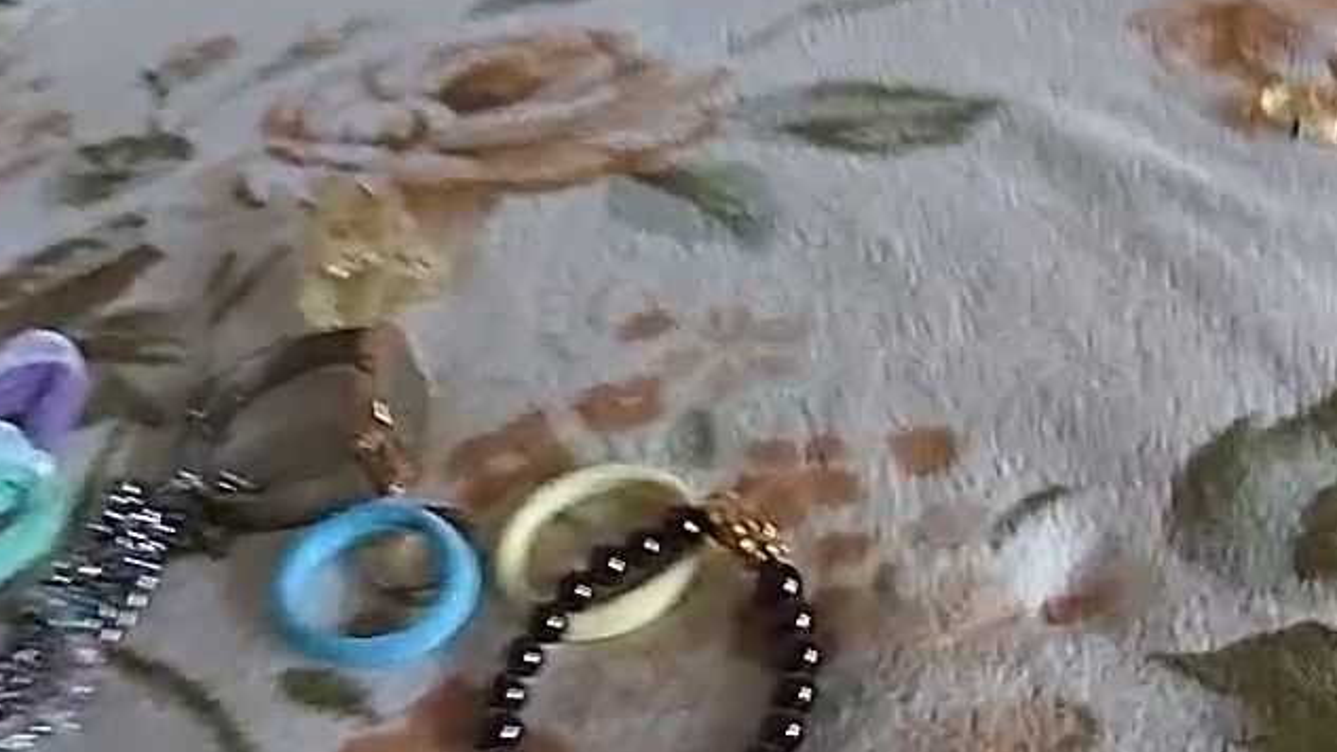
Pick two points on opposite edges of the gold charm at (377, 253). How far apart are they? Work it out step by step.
Actual span ≈ 3.5 cm
Edges: (300, 253), (440, 253)
Span in pixels = 440 − 300 = 140 px
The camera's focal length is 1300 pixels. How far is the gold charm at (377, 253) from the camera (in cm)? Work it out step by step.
Distance from the camera = focal length × actual span ÷ span in pixels = 1300 × 3.5 ÷ 140 = 32.5 cm
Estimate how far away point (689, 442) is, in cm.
25.7
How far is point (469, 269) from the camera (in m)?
0.317
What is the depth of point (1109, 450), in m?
0.224
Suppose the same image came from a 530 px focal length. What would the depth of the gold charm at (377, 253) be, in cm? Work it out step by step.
Distance from the camera = focal length × actual span ÷ span in pixels = 530 × 3.5 ÷ 140 = 13.2 cm
